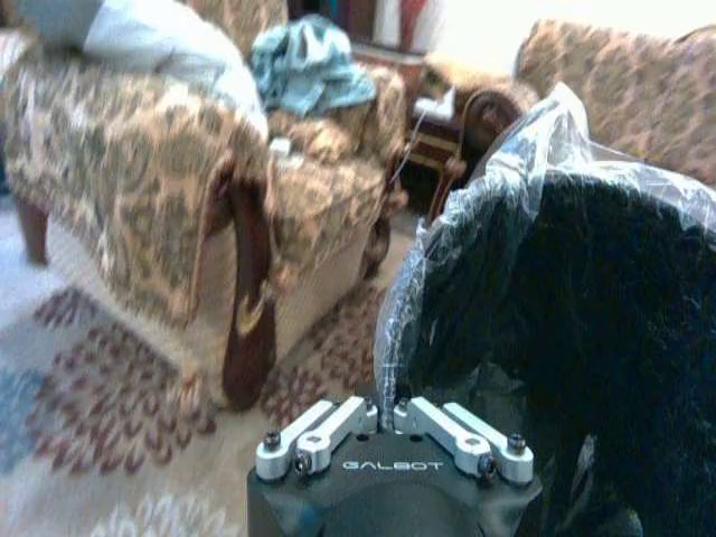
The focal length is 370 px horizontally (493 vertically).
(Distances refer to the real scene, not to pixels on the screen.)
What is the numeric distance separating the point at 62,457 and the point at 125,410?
0.158 meters

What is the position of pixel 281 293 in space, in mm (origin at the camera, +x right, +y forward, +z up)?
(-213, 954, -43)

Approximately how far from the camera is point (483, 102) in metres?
1.731

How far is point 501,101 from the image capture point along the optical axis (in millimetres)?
1698

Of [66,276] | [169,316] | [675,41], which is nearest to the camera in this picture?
[169,316]

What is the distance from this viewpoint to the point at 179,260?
28.14 inches

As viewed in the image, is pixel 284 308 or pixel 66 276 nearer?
pixel 284 308

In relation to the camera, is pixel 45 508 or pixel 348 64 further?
pixel 348 64

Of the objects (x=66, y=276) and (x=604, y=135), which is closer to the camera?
(x=66, y=276)

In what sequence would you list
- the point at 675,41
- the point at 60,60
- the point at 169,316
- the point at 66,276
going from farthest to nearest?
1. the point at 675,41
2. the point at 66,276
3. the point at 60,60
4. the point at 169,316

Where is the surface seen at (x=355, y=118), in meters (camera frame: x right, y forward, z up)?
(-0.027, 1.397, 0.445)

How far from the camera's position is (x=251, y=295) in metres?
0.926

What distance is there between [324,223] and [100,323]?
0.868m

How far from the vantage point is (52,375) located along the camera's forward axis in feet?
3.542

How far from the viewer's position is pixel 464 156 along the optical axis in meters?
1.874

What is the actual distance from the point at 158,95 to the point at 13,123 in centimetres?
44.7

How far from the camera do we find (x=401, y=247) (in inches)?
75.89

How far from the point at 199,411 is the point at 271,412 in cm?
20.6

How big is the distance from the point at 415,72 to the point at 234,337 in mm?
1665

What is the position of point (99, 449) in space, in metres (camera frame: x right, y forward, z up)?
(-0.682, 0.931, -0.345)

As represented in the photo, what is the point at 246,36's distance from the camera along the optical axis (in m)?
1.456

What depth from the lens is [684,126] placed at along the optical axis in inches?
71.90

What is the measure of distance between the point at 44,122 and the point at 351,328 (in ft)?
3.330
